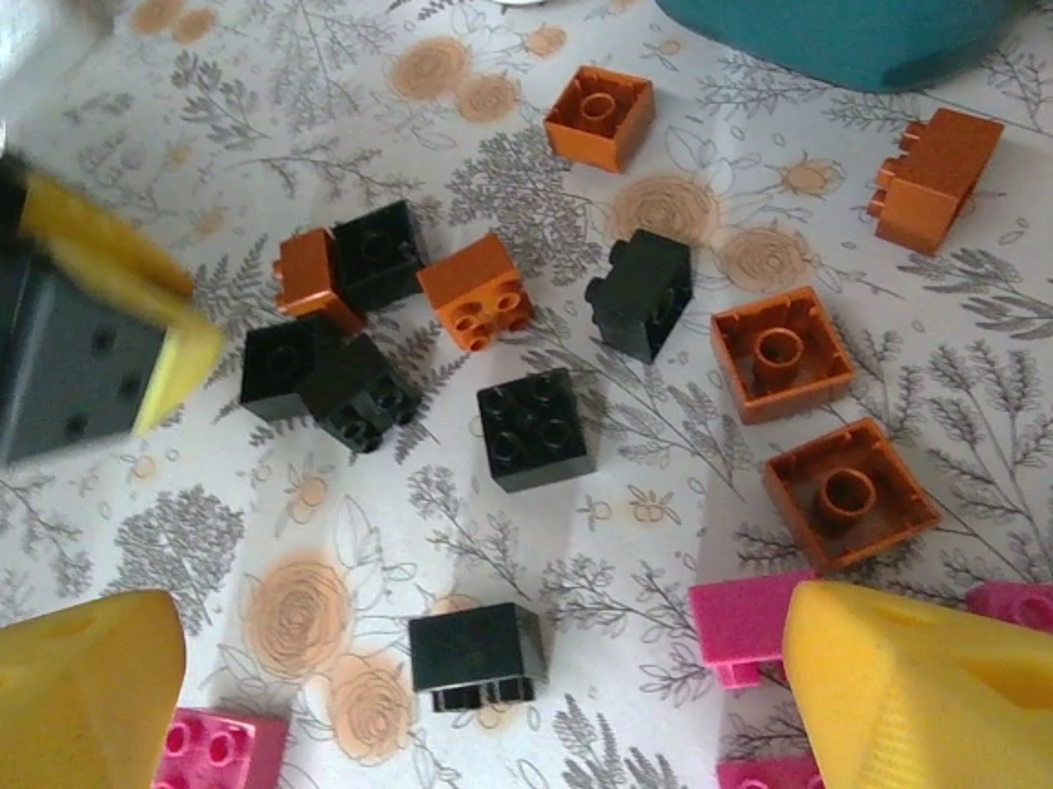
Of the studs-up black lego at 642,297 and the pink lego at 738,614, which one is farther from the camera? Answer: Looks like the studs-up black lego.
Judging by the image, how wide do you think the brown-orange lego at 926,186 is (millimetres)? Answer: Maybe 25 millimetres.
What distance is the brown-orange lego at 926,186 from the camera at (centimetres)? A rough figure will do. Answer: Maybe 21 centimetres.
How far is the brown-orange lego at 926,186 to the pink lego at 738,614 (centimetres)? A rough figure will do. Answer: It's about 14 centimetres.
